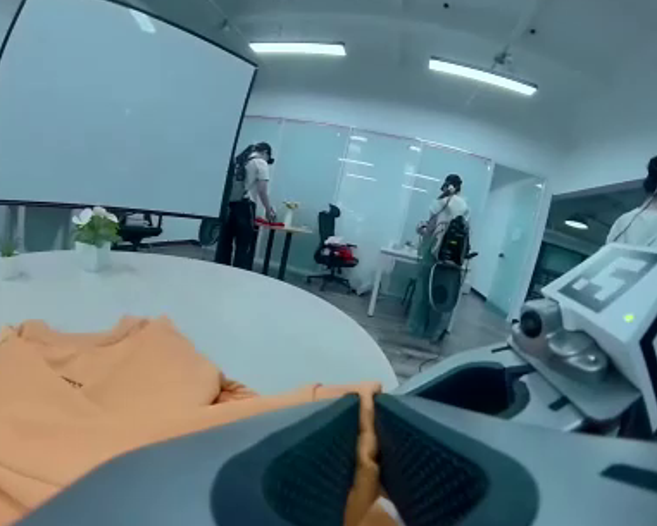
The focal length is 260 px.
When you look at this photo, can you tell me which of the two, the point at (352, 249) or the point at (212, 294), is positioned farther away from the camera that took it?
The point at (352, 249)
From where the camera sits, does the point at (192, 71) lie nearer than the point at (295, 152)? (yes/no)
Yes
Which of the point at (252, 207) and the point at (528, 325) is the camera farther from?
The point at (252, 207)
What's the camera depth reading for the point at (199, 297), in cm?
54.8 cm
